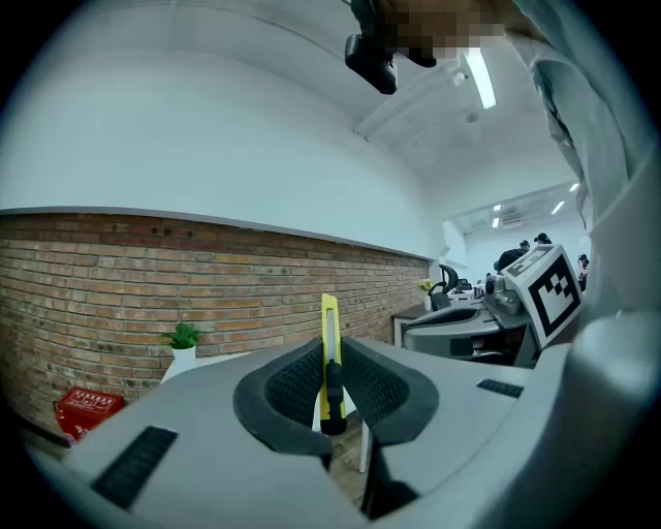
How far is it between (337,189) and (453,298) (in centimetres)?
307.5

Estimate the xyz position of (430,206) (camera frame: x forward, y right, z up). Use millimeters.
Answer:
(2798, 2019, 1172)

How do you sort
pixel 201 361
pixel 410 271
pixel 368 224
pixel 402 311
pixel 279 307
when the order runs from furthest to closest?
pixel 410 271 → pixel 402 311 → pixel 368 224 → pixel 279 307 → pixel 201 361

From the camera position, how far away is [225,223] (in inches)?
28.58

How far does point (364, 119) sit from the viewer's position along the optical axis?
5.200 ft

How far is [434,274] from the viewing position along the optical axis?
8.313 ft

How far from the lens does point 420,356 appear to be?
7.0cm

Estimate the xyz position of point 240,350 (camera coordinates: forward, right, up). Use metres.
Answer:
(0.721, -0.511, -0.489)

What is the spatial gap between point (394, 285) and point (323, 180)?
1.352 metres

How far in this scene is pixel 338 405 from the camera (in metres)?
0.085

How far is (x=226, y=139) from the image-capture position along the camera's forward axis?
2.203 ft

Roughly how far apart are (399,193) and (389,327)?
172.7 cm

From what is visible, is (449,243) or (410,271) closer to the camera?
(410,271)

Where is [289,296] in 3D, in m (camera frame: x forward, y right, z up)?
(0.962, -0.273, -0.213)

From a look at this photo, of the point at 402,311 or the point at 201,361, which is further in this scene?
the point at 402,311

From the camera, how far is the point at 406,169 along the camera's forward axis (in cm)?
243.0

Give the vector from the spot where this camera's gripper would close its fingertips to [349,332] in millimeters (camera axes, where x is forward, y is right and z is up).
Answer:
(1098, 134, -518)

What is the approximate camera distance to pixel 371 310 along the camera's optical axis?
1.417m

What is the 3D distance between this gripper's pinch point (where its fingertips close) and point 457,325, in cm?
12.1

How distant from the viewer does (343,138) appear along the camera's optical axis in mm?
1401

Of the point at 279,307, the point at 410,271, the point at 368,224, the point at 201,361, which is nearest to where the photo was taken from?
the point at 201,361

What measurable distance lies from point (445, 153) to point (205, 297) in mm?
4125

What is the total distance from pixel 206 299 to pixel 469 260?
5.641 m

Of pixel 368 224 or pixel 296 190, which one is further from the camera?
pixel 368 224

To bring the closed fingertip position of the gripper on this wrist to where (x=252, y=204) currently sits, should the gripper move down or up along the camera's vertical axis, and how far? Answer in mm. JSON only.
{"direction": "up", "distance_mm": 372}

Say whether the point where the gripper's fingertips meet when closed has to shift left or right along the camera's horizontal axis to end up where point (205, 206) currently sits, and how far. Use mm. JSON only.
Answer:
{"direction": "left", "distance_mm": 625}

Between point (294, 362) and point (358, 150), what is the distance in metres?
2.017
